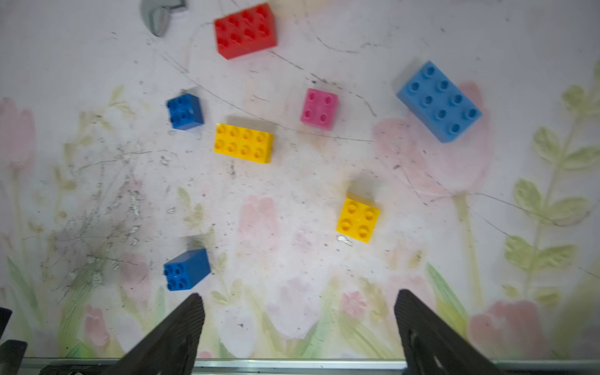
[request] What's the range from the camera to pixel 359,168? Give it in m. Answer in JSON.
[reply] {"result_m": 0.225}
[request] Report the depth value at pixel 482,251. Give it in m. Answer in JSON.
[reply] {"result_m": 0.206}
[request] How much more distant from the viewpoint is pixel 194,193 than pixel 507,212? Give it in m. Answer in JSON.
[reply] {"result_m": 0.079}
[request] How much is the distance from pixel 482,251 to pixel 359,168? Give it in m. Answer in JSON.
[reply] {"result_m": 0.140}
[request] Is pixel 340,276 more distant from the camera than 0.41 m? Answer in JSON.
[reply] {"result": false}
